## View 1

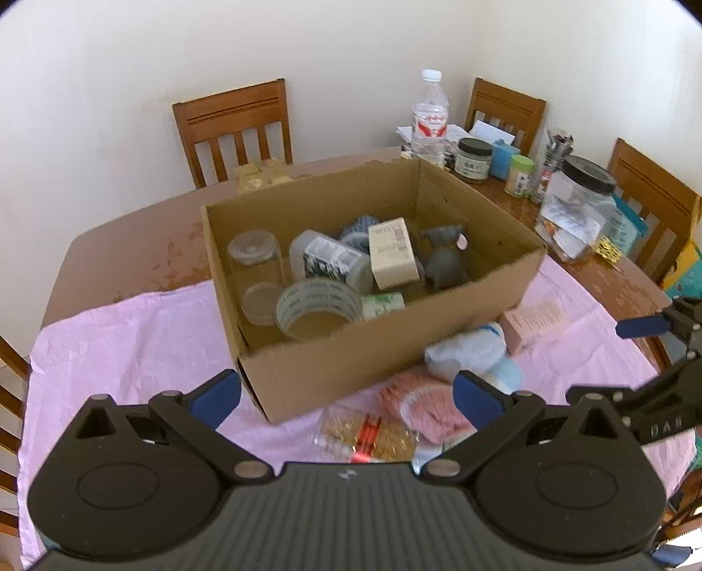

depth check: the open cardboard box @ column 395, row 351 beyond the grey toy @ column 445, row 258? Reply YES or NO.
NO
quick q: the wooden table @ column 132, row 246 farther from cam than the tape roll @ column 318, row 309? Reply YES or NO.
YES
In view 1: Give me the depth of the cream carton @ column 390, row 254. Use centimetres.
30.8 centimeters
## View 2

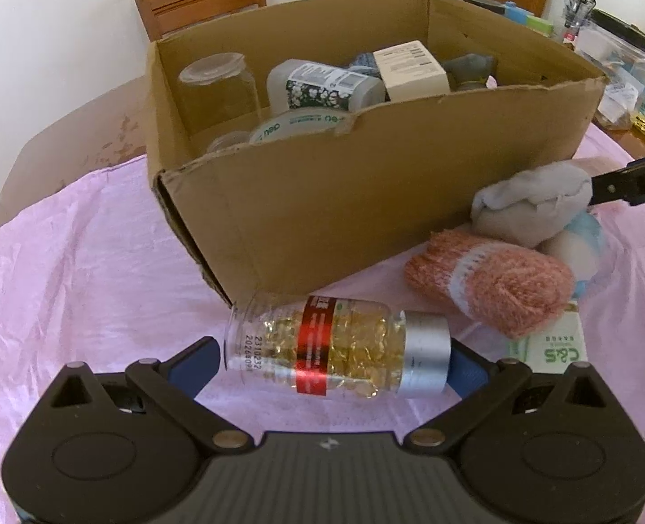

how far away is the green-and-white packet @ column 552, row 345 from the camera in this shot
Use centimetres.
13.5 centimeters
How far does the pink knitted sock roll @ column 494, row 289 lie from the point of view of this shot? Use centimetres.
11.4 centimeters
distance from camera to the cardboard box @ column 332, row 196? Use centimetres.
12.8 centimeters
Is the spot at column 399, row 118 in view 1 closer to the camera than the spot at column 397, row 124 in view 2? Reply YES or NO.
NO
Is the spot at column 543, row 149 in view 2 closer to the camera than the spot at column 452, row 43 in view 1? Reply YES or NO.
YES
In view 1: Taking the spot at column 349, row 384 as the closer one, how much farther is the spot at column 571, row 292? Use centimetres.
11.1 centimeters
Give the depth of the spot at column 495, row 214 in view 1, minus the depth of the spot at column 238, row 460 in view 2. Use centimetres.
27.0 centimeters
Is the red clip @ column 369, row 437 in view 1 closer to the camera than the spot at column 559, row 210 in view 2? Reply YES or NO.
NO
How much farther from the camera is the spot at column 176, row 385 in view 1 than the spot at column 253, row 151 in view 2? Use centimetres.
18.8 centimeters
